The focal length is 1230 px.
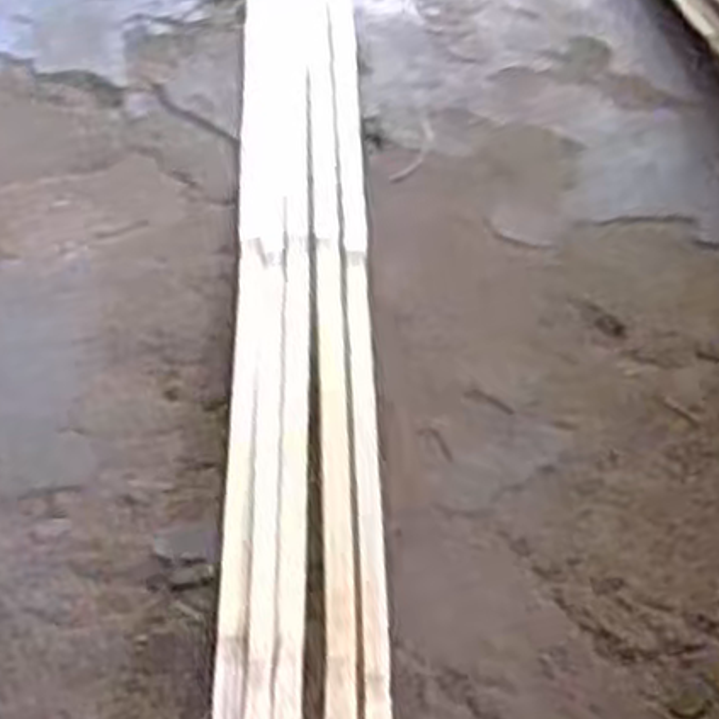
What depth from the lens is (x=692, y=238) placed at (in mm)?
1074

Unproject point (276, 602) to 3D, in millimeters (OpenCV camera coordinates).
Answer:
(-52, 154, 771)

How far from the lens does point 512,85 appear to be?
120.2cm

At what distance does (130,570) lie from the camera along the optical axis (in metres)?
0.82

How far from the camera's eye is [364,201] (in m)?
1.06

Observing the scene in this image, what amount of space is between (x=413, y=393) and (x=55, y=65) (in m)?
0.52

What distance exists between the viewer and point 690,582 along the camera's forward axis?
2.802ft

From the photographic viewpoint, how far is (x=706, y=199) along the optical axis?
1094mm

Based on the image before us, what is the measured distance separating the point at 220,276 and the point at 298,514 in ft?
0.84

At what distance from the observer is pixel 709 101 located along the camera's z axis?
45.99 inches

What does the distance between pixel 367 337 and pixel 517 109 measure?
31.8 cm

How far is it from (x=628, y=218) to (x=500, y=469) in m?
0.29

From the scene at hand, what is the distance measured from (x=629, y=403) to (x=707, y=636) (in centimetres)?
19.9

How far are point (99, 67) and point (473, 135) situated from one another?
14.07 inches

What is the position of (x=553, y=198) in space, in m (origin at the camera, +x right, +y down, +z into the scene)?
(0.154, -0.130, 1.080)

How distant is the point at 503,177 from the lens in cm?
109.7

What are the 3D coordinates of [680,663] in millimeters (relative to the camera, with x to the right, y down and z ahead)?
(200, 194, 805)

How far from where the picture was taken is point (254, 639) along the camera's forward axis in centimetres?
74.6
